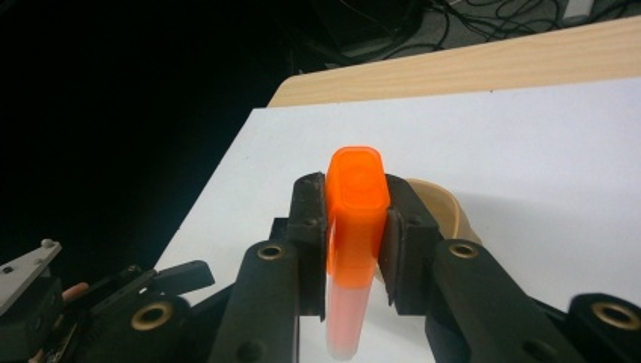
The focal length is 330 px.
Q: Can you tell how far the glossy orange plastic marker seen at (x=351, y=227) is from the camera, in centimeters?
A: Looks like 8.8 cm.
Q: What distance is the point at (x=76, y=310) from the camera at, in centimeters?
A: Roughly 23.2 cm.
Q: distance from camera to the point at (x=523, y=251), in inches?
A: The depth is 9.2 in.
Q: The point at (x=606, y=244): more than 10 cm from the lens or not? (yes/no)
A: yes
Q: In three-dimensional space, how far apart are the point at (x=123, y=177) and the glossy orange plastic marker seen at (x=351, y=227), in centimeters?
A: 80.9 cm
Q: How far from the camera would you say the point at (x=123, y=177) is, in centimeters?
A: Around 75.3 cm.
